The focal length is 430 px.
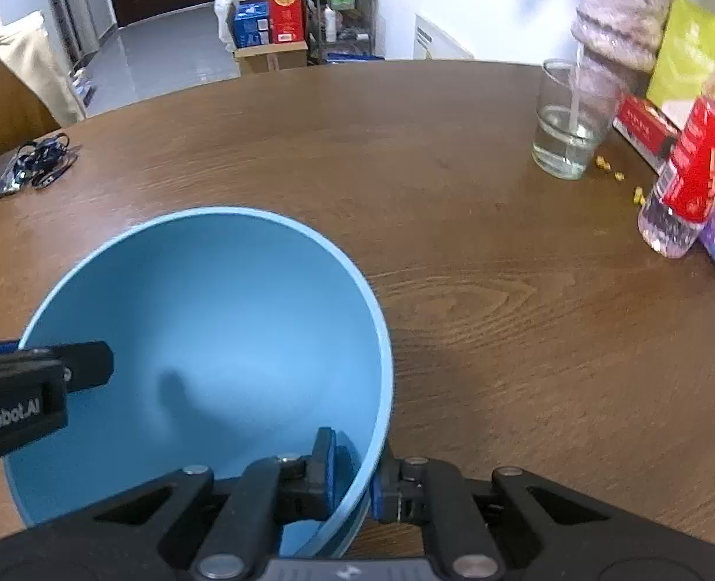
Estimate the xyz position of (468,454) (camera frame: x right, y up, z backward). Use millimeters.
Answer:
(68, -97, -241)

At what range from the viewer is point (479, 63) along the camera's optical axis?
2.003ft

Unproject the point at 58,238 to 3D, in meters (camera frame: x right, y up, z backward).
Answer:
(-0.305, 0.062, -0.364)

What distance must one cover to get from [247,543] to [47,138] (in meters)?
0.70

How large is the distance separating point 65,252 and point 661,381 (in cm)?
53.6

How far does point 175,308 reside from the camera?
0.18 metres

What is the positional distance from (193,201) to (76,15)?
166.29 inches

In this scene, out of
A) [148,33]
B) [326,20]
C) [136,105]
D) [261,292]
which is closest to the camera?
[261,292]

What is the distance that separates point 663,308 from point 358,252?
0.27 metres

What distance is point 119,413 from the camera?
16.1 centimetres

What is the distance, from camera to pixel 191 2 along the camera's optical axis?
3.62 meters

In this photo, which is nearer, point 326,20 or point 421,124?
point 421,124

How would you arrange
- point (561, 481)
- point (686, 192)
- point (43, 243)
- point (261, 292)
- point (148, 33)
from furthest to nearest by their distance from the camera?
1. point (148, 33)
2. point (43, 243)
3. point (686, 192)
4. point (561, 481)
5. point (261, 292)

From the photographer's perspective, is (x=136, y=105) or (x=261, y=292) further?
(x=136, y=105)

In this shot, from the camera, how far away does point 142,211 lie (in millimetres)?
379

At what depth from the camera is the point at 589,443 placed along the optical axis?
0.794 ft

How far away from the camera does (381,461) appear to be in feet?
0.34

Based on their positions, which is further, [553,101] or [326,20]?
[326,20]

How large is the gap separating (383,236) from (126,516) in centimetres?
30.6

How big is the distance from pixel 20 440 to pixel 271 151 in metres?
0.40

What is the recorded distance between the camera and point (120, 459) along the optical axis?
0.15m

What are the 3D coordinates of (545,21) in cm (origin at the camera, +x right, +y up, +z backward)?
(38.0, 56.3, -70.0)

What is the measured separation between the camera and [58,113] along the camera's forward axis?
607 millimetres
